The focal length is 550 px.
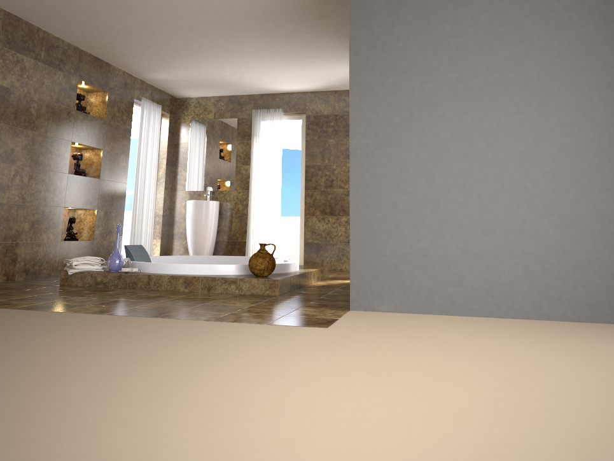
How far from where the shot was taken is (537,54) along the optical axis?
11.4ft

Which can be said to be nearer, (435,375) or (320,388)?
(320,388)

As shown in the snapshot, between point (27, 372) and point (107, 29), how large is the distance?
4.28 meters

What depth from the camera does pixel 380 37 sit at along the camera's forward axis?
3.73 meters

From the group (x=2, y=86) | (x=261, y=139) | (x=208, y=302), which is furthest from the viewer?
(x=261, y=139)

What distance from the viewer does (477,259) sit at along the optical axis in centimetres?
359

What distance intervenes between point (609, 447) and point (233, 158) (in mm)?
6997

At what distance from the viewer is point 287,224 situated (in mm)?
10532

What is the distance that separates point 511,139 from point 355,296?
4.70 feet

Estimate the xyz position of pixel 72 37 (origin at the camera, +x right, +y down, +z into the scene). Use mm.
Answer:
(-2528, -2037, 5586)

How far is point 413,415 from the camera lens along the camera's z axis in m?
1.67

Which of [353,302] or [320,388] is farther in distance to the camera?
[353,302]

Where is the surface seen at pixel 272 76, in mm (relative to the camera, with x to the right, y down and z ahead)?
(-461, -2001, 6998)

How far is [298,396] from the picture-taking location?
1.83 metres

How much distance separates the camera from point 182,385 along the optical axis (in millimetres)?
1926

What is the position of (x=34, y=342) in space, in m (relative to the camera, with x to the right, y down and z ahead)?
(-1.19, 0.48, 2.55)

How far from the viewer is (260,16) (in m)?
4.95

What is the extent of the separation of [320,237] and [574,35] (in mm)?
4774

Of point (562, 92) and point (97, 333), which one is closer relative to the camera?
point (97, 333)

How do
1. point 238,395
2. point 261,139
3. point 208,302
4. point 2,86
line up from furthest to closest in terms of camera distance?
point 261,139 > point 2,86 > point 208,302 > point 238,395

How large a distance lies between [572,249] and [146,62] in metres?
5.15

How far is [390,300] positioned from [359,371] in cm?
159

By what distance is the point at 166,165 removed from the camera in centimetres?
811
